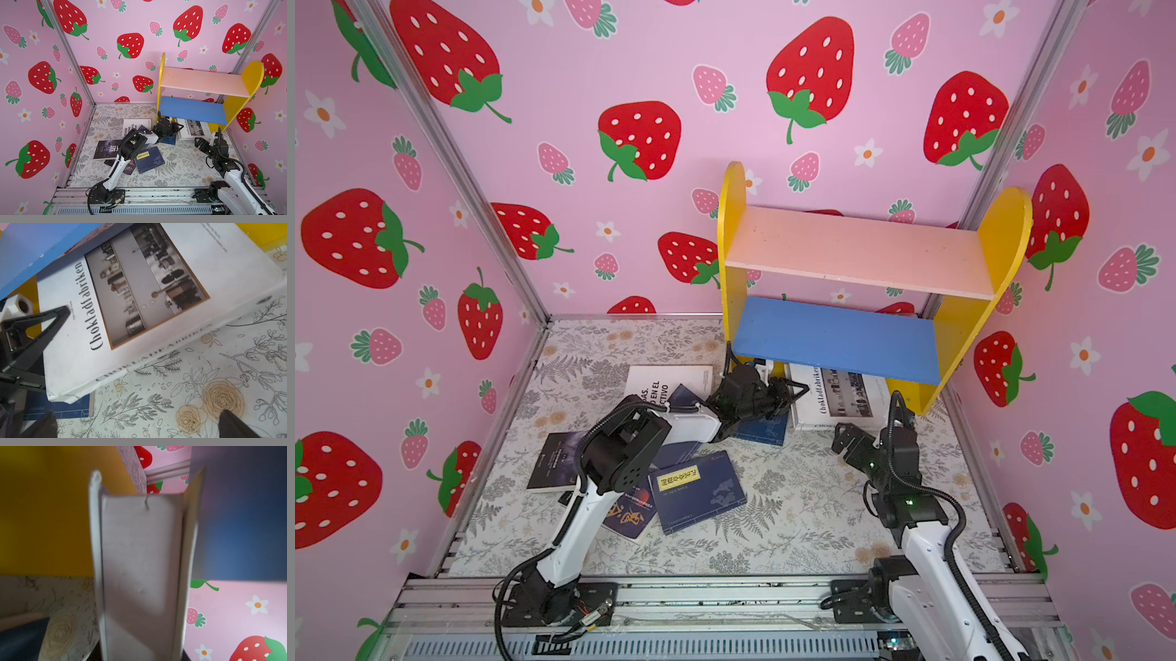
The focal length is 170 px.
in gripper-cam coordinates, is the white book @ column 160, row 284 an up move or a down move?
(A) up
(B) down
A
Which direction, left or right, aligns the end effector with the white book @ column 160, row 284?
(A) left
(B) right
B
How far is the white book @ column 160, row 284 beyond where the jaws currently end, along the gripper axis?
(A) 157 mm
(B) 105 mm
B
